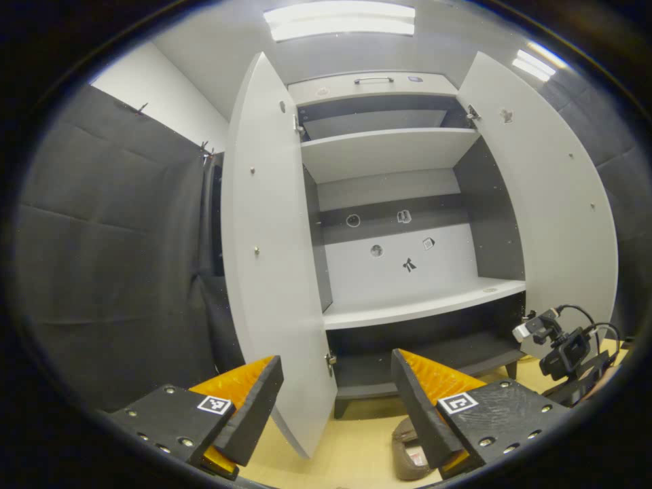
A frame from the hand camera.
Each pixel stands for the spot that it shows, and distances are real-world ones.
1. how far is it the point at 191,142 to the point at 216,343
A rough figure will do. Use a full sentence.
The segment joining the point at 191,142 and the point at 216,343 has a length of 152 cm.
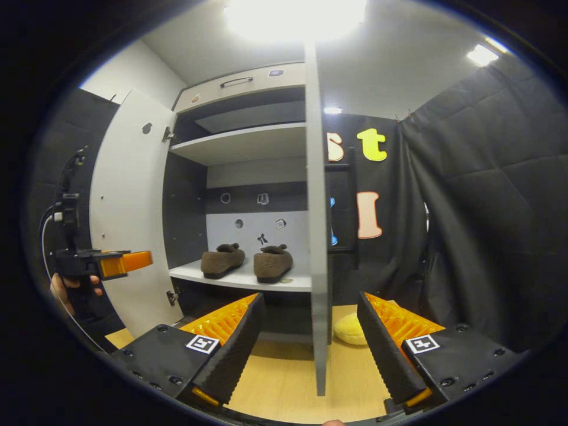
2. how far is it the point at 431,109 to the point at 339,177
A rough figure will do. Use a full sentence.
The segment joining the point at 431,109 and the point at 339,177 has a length of 78 cm.
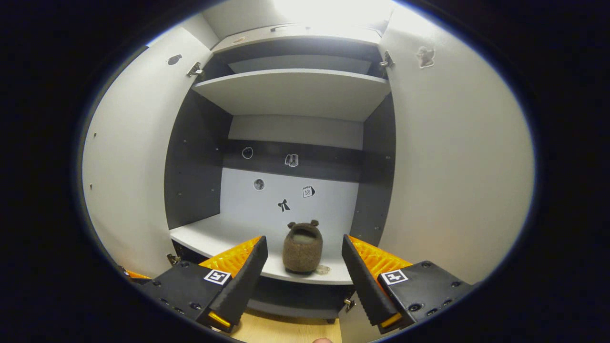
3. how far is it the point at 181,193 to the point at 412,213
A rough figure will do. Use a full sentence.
The segment joining the point at 181,193 and the point at 412,213 has a length of 51 cm.
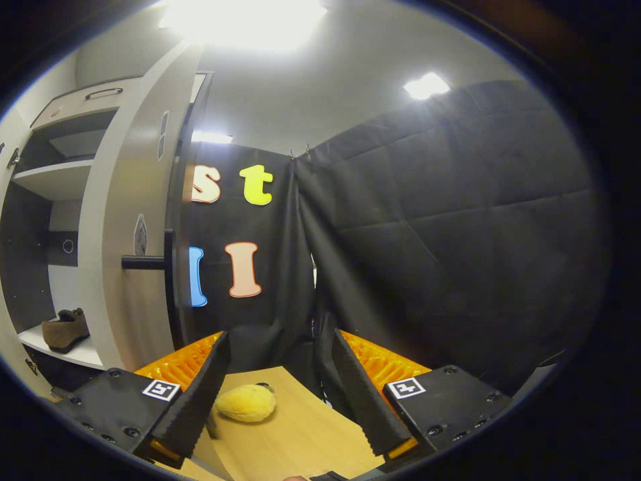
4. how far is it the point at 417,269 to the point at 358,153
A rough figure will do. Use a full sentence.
The segment joining the point at 417,269 and the point at 358,153 has a length of 61 cm.
